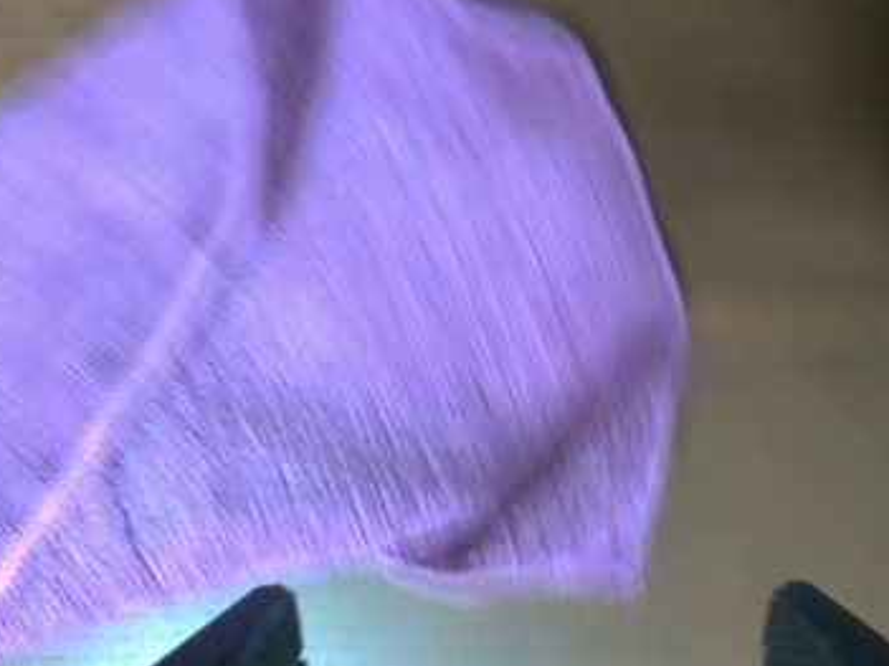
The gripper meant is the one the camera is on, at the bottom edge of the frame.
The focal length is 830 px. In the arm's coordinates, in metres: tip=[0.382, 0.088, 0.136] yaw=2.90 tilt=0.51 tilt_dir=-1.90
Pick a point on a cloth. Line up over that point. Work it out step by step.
Cloth: pixel (244, 322)
Spot straight below the gripper: (500, 507)
Offset right in the image ≈ -0.075 m
Offset up in the image ≈ 0.053 m
Image right, in the arm's axes = (cos(yaw), sin(yaw)) = (cos(2.90), sin(2.90)) = (-0.971, 0.239)
Image up, in the arm's axes = (-sin(yaw), cos(yaw)) = (-0.239, -0.971)
Move = offset right × image right + offset up × image up = -0.075 × (-0.971, 0.239) + 0.053 × (-0.239, -0.971) = (0.060, -0.069) m
Goal = tip + move = (0.382, 0.088) + (0.060, -0.069) = (0.442, 0.019) m
Length of the move = √(0.060² + (-0.069)²) = 0.091 m
Lined up before the move (within 0.02 m)? 0.091 ≥ 0.02, so no
